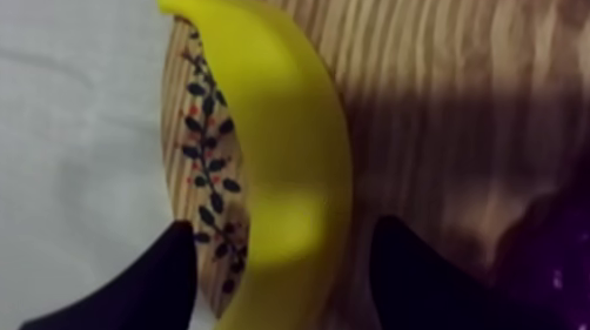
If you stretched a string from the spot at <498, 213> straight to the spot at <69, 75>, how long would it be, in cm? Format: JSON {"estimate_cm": 23.1}
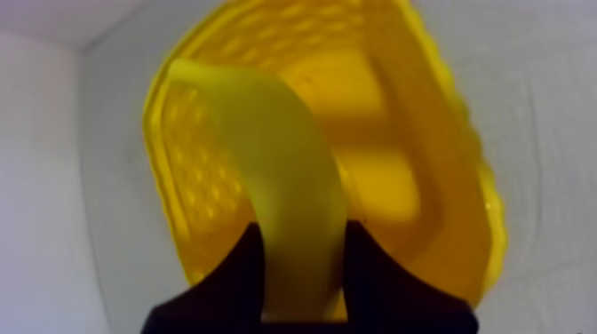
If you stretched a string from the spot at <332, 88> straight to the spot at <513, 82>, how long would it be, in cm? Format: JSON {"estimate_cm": 15.8}
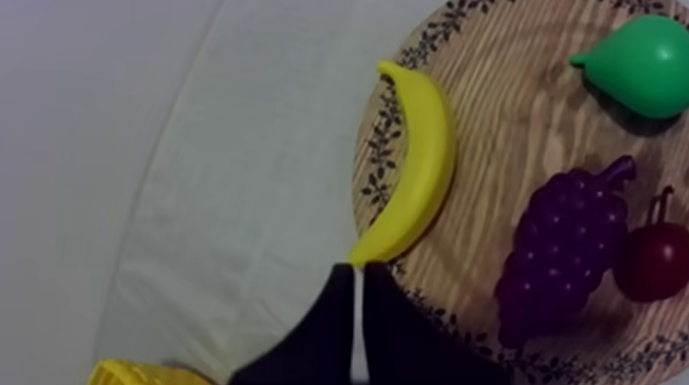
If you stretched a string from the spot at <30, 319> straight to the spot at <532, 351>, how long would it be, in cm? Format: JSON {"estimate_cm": 58.7}
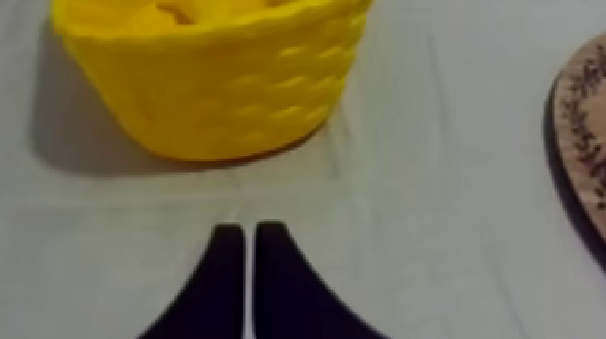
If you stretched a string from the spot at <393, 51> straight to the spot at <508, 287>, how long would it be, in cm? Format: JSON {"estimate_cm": 23.1}
